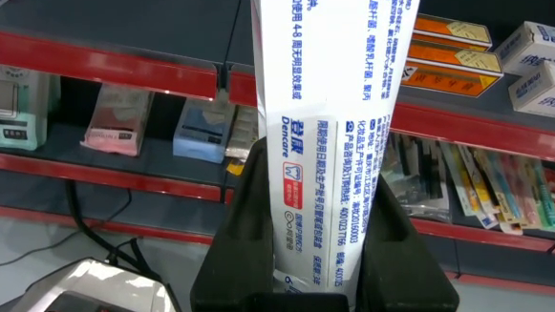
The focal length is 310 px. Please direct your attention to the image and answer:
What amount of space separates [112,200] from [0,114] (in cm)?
45.0

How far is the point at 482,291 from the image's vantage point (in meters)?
1.194

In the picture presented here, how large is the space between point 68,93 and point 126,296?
0.571 metres

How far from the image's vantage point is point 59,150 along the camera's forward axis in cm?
71.6

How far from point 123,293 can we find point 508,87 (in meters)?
1.012

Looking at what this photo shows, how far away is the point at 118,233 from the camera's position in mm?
1101

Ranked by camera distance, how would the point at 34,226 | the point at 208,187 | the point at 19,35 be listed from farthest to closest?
1. the point at 34,226
2. the point at 208,187
3. the point at 19,35

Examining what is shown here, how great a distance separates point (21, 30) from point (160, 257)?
0.916 meters

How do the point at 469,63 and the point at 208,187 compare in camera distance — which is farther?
the point at 208,187

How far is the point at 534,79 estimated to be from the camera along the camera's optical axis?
1.235ft

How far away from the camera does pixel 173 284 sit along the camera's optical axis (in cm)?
108.1

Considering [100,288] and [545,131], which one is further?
[100,288]

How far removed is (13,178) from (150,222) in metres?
0.455

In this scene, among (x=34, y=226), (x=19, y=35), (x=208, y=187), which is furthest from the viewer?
(x=34, y=226)

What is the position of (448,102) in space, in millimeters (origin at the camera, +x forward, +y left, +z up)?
(383, -208, 66)

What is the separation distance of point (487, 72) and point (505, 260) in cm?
108.8

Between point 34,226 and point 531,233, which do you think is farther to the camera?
point 34,226

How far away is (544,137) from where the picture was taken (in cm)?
39.5

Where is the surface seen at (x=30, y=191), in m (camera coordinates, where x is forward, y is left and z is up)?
(1.011, 0.803, -0.115)

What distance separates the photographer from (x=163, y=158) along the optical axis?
2.444 feet

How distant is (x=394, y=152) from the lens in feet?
2.543

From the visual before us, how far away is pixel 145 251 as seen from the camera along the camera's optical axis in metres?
1.101

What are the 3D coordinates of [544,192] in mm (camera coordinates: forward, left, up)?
(823, -705, -96)
